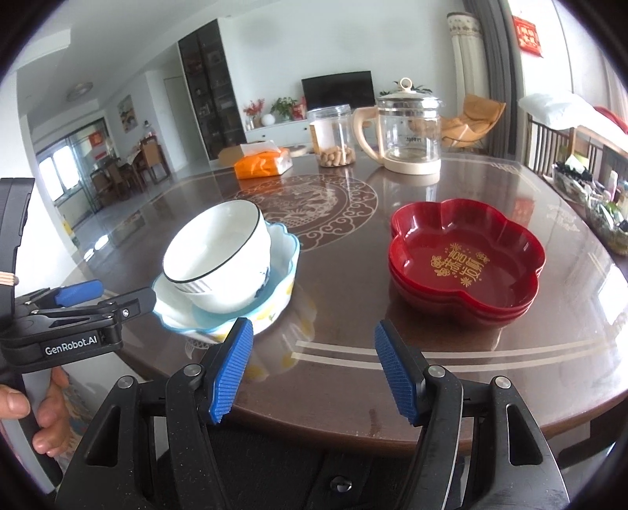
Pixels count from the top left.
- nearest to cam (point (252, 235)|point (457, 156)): point (252, 235)
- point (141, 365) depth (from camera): 22 centimeters
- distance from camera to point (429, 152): 46 centimeters
